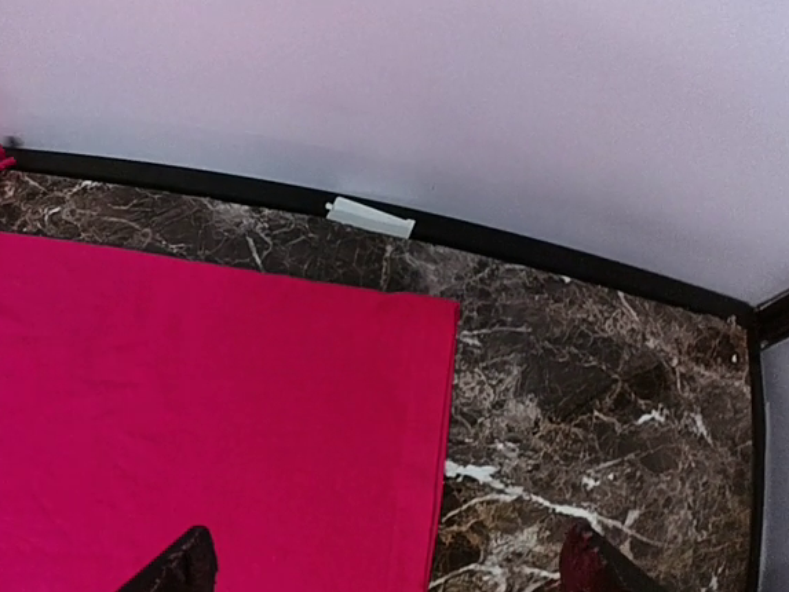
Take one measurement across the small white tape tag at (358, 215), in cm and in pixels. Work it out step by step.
Physical span ≈ 6.5 cm
Edge pixels: (326, 205), (410, 231)
Span in the image = √((410 − 326)² + (231 − 205)²) = 88 px
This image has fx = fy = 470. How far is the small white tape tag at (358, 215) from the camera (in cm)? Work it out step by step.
Distance from the camera = focal length × physical span / span in the image = 470 × 6.5 / 88 = 34.7 cm
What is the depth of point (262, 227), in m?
0.310
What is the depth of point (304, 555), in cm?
23.5
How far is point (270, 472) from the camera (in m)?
0.251
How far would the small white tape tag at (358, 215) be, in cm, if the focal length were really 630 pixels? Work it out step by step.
Distance from the camera = focal length × physical span / span in the image = 630 × 6.5 / 88 = 46.5 cm
